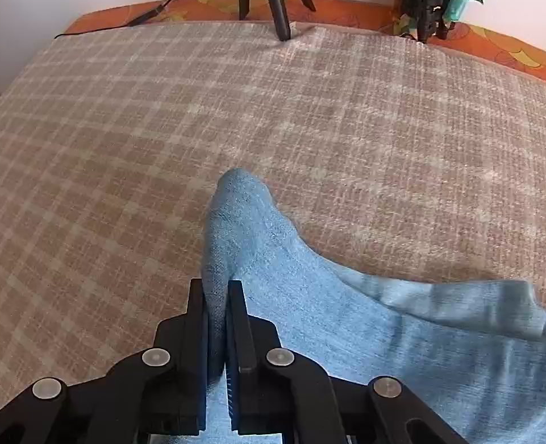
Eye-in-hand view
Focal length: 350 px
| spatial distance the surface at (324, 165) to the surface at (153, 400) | 0.243 m. |
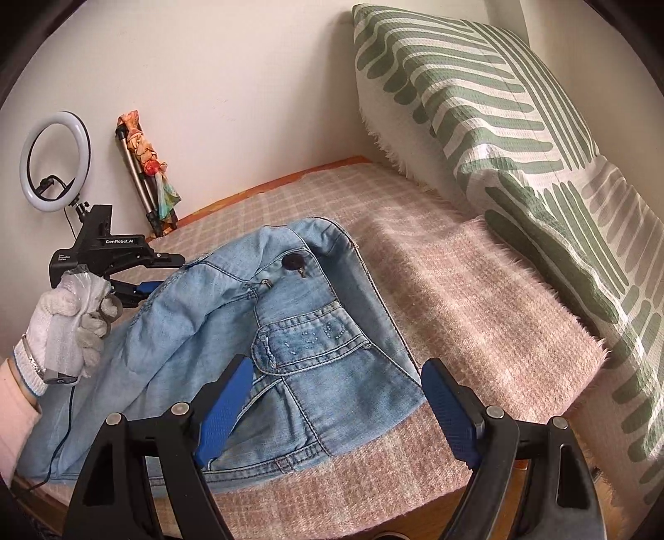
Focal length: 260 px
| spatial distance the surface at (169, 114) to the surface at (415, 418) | 0.688 m. |
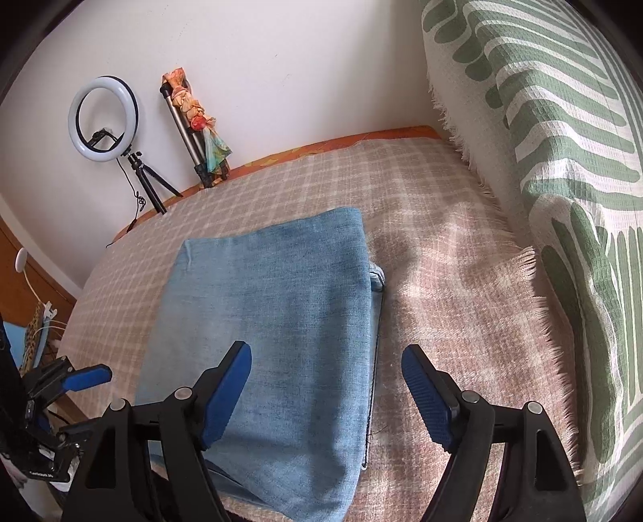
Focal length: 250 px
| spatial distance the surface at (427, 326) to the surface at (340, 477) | 0.127 m. |
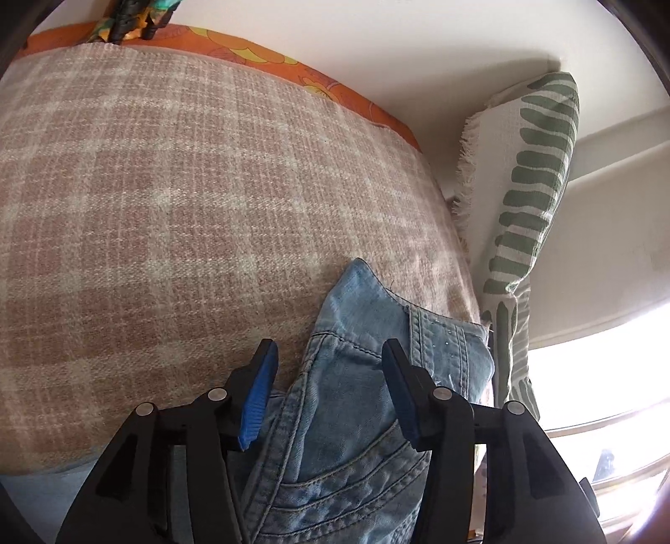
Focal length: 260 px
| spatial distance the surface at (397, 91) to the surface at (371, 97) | 0.054 m. |
